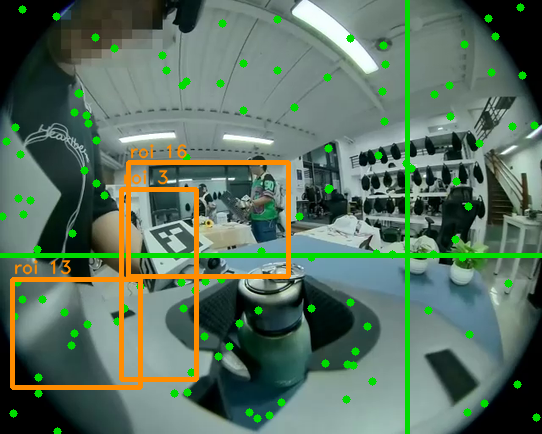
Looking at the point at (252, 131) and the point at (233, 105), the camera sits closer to the point at (233, 105).
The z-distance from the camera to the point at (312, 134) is 313 cm.
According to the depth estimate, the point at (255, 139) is 264 cm from the camera.
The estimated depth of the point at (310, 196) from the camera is 522 cm.
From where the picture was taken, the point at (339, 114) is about 217 cm away.
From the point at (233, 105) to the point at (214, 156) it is 228 cm.
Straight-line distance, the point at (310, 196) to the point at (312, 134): 261 cm.
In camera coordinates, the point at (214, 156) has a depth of 382 cm.
